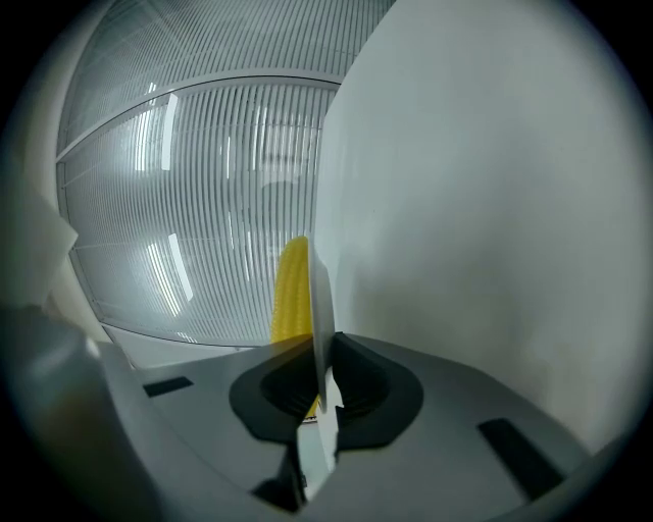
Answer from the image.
the corn at (291, 292) vs pixel (325, 191), which is further away
pixel (325, 191)

Depth to pixel (421, 306), please.
3 inches

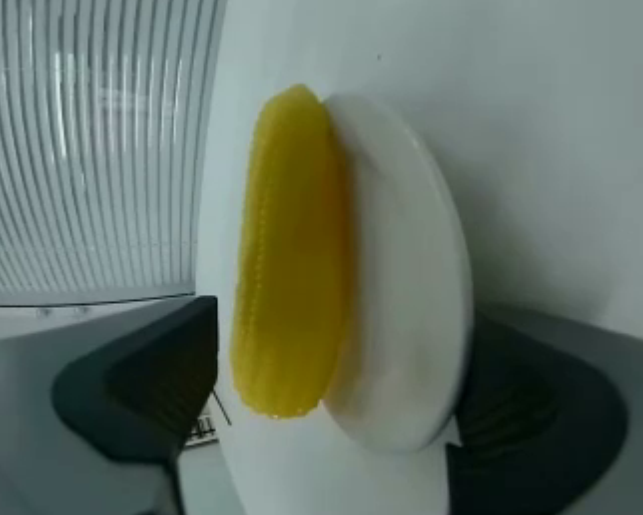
pixel (88, 136) vs pixel (182, 250), which is further away
pixel (182, 250)

Depth to pixel (86, 310), please.
26 inches

